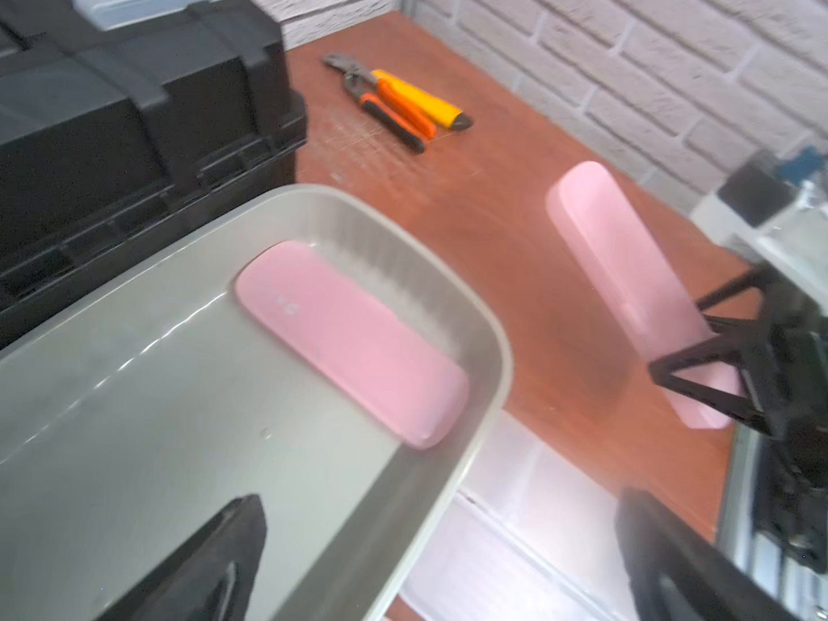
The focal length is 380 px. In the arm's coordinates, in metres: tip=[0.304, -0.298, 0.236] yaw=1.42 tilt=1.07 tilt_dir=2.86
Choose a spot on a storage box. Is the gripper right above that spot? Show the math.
Storage box: pixel (84, 412)
Spot straight below the gripper: (374, 542)
Error right in the image ~ -0.204 m
Error up in the image ~ 0.071 m
Image right, in the arm's axes = (cos(yaw), sin(yaw)) = (cos(1.42), sin(1.42)) = (0.150, 0.989)
Image up, in the arm's axes = (-sin(yaw), cos(yaw)) = (-0.989, 0.150)
Move = error right * image right + error up * image up = -0.204 * (0.150, 0.989) + 0.071 * (-0.989, 0.150) = (-0.101, -0.191) m
Target = tip + move = (0.304, -0.298) + (-0.101, -0.191) = (0.203, -0.489) m
Length of the move = sqrt((-0.101)**2 + (-0.191)**2) = 0.216 m
Lined up (within 0.02 m)? 0.216 >= 0.02, so no
